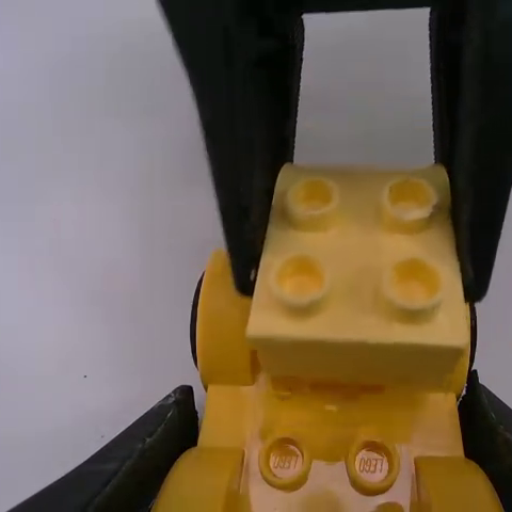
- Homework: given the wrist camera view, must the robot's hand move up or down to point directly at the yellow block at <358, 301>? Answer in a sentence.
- The gripper should go up.
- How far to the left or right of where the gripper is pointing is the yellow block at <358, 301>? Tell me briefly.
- Maybe 6 mm right.
